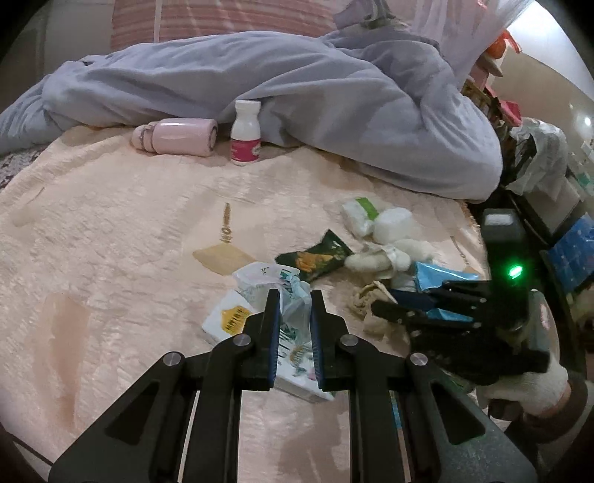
greater camera distance (the grey duvet at (297, 93), the pink label at (245, 150)):
The pink label
farther from camera (the point at (298, 364) vs the pink flask at (174, 135)):
The pink flask at (174, 135)
more distant: the point at (108, 204) or the green-and-white milk carton at (230, 321):
The point at (108, 204)
Euclidean distance the pink label at (245, 150) to the grey duvet at (297, 93):
12.5 centimeters
depth of the point at (166, 184):
28.6 centimeters
the point at (108, 204) ↔ the pink flask at (174, 135) distance:
15.5 centimeters
